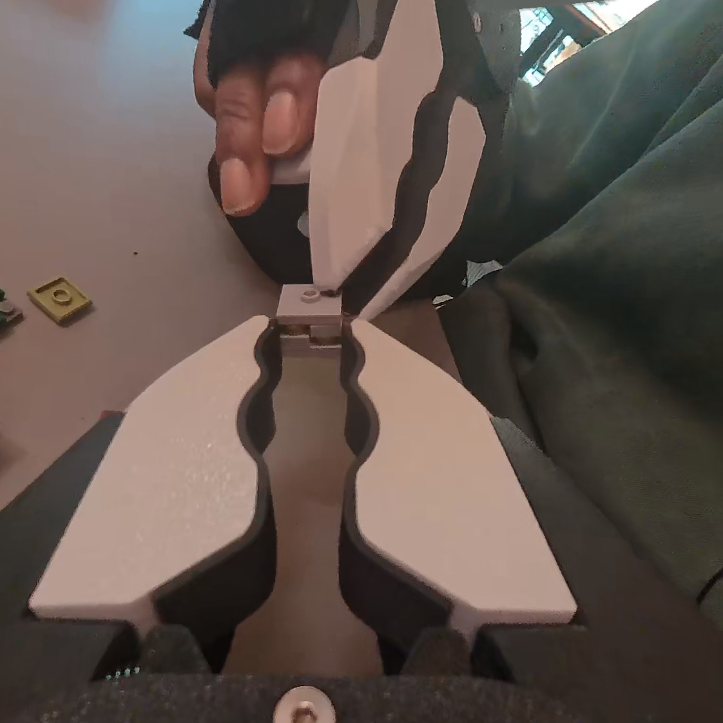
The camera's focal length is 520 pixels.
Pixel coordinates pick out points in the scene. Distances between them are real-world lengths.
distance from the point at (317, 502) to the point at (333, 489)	11 millimetres
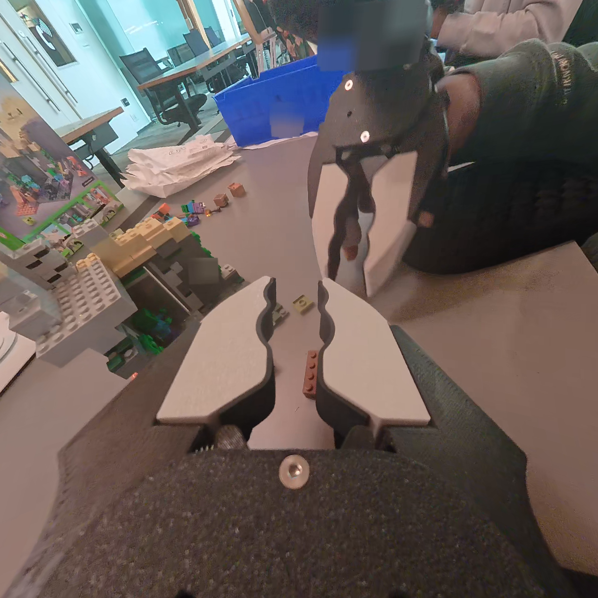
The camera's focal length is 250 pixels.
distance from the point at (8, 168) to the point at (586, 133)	691 millimetres
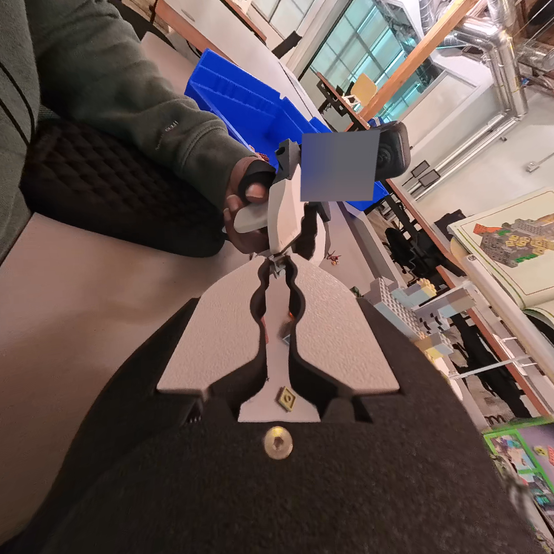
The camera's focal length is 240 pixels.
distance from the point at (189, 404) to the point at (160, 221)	206 millimetres
